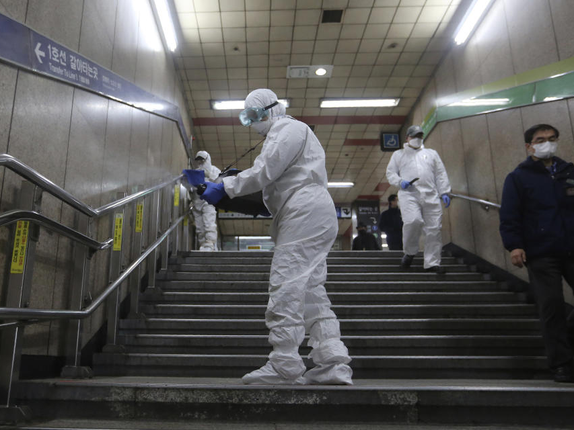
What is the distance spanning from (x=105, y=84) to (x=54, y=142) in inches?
43.5

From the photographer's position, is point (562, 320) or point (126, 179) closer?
point (562, 320)

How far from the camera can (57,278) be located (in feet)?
8.12

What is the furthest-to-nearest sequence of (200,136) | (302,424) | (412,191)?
(200,136), (412,191), (302,424)

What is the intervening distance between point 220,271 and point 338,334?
8.66ft

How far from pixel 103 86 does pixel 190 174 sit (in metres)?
1.50

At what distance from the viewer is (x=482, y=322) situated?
10.5ft

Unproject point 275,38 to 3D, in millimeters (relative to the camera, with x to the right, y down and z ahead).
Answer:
(-181, -2815, 6733)

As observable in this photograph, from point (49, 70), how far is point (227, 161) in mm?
10216

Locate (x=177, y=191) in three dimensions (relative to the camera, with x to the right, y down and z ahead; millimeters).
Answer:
(-1366, -300, 5312)

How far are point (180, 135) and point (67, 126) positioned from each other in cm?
498

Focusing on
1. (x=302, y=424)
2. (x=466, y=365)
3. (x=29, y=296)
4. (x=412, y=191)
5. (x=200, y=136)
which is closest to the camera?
(x=302, y=424)

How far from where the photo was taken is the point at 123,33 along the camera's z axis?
4.22m

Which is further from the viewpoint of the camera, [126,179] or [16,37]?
[126,179]

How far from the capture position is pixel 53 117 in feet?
8.34

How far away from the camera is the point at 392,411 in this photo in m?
1.64

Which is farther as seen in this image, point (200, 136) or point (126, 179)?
point (200, 136)

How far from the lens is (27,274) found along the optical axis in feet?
6.59

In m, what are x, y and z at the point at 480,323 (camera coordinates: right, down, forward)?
(1.47, 0.83, 3.20)

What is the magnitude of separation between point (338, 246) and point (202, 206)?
16.1m

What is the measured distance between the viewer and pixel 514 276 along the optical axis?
422cm

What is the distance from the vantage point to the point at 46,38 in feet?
8.21

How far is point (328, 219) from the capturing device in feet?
7.32
